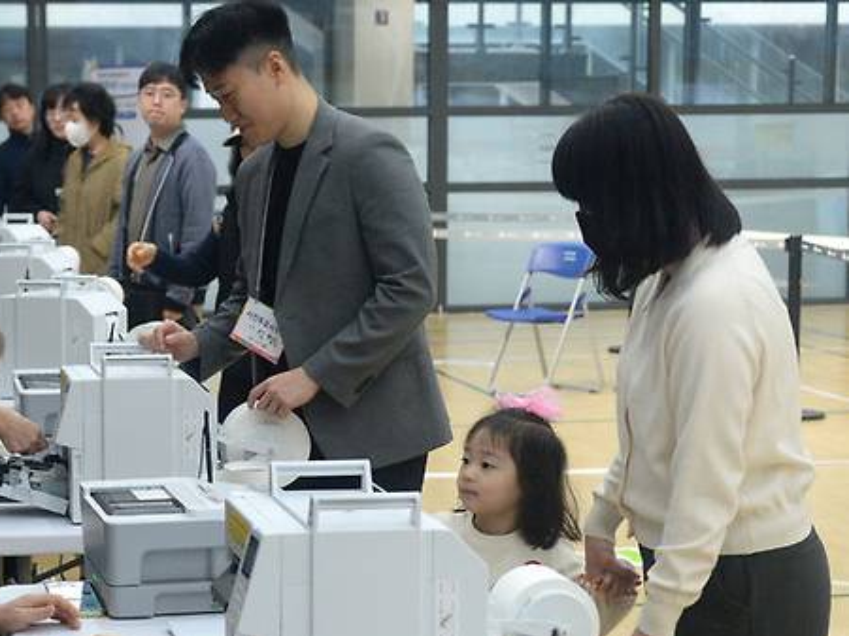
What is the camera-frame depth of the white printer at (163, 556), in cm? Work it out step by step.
Edges: (82, 555), (228, 555)
True size parallel to the image plane ≈ 20.2 cm
Size in pixels = 228 - 82 = 146 px
Focal length ≈ 1810 px
Depth = focal length · true size / size in pixels = 1810 · 20.2 / 146 = 250.4 cm
